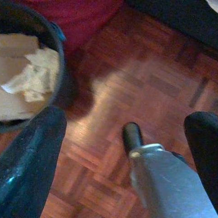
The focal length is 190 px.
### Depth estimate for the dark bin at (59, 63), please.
40.4 centimeters.

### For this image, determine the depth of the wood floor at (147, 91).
66.1 centimeters.

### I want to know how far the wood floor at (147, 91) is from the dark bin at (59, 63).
36.0 centimeters.

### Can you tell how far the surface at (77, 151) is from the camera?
65.6 centimeters.

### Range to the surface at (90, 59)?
67.6 centimeters.

